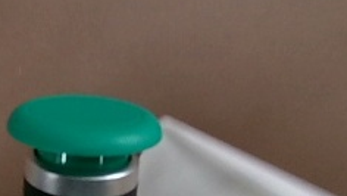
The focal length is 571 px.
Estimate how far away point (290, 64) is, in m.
0.335
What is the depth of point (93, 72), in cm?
34.6
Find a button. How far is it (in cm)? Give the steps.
Pixel: (81, 124)
Endpoints: (9, 120), (159, 141)
Apparent size = √((159 - 9)² + (141 - 120)²) = 151 px
True size ≈ 3.9 cm
Depth = focal length × true size / apparent size = 571 × 3.9 / 151 = 14.7 cm
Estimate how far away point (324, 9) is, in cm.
32.8
